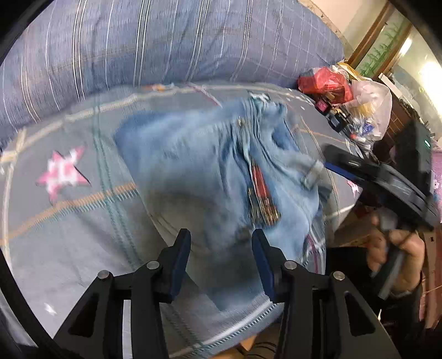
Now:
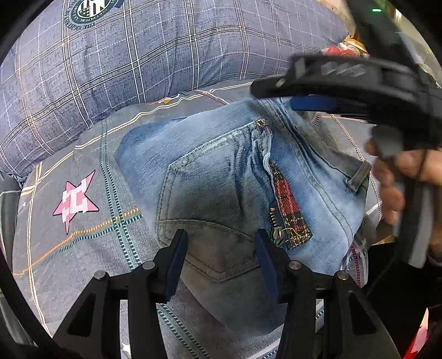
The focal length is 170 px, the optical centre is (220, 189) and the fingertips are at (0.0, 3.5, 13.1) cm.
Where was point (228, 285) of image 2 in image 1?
[212, 260]
